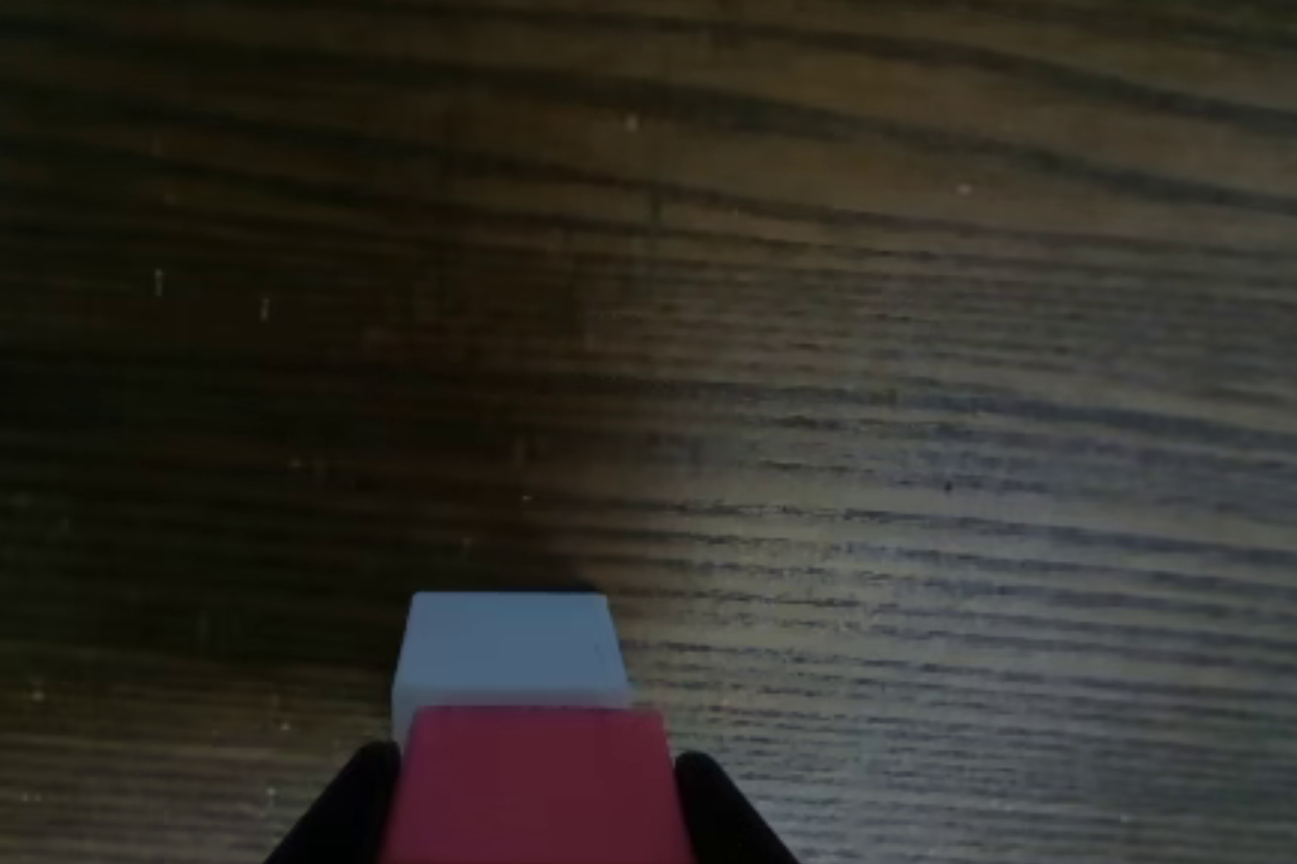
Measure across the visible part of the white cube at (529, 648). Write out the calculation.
True span ≈ 2.6 cm
Opposite edges: (399, 670), (615, 635)
Span in the image = √((615 - 399)² + (670 - 635)²) = 219 px
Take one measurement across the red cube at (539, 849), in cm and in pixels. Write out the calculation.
True span ≈ 2.5 cm
Opposite edges: (384, 849), (688, 849)
Span in the image = 688 - 384 = 304 px
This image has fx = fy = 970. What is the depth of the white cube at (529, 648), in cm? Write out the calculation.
Depth = focal length × true span / span in the image = 970 × 2.6 / 219 = 11.5 cm
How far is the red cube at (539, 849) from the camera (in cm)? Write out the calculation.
Depth = focal length × true span / span in the image = 970 × 2.5 / 304 = 8.0 cm
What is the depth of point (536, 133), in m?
0.115
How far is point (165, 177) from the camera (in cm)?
11.5
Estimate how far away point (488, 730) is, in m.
0.095
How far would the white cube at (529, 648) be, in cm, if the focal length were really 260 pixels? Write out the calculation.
Depth = focal length × true span / span in the image = 260 × 2.6 / 219 = 3.1 cm
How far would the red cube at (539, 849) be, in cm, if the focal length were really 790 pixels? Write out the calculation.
Depth = focal length × true span / span in the image = 790 × 2.5 / 304 = 6.5 cm
